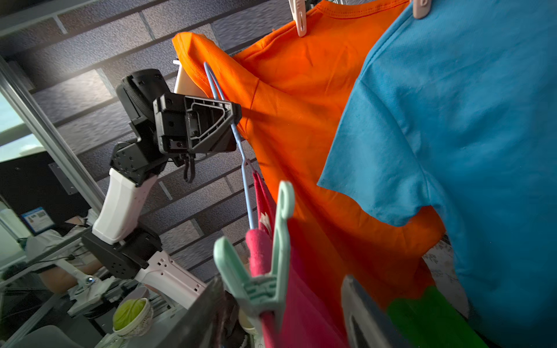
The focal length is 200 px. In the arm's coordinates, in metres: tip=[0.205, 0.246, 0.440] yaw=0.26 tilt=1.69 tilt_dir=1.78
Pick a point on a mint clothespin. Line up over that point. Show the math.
Mint clothespin: at (274, 273)
Spot straight below the gripper: (282, 286)
Error right in the image: about -0.001 m
Error up in the image: about 0.000 m
Image right, in the arm's axes = (cos(yaw), sin(yaw)) = (cos(0.26), sin(0.26)) = (0.966, 0.257)
Image up, in the arm's axes = (-sin(yaw), cos(yaw)) = (-0.257, 0.966)
Move = error right * image right + error up * image up = -0.001 * (0.966, 0.257) + 0.000 * (-0.257, 0.966) = (-0.001, 0.000) m
Goal = tip + move = (0.205, 0.246) + (-0.001, 0.000) = (0.204, 0.246) m
Length of the move = sqrt((-0.001)^2 + 0.000^2) = 0.001 m
Lined up already (within 0.02 m)? 0.001 < 0.02, so yes
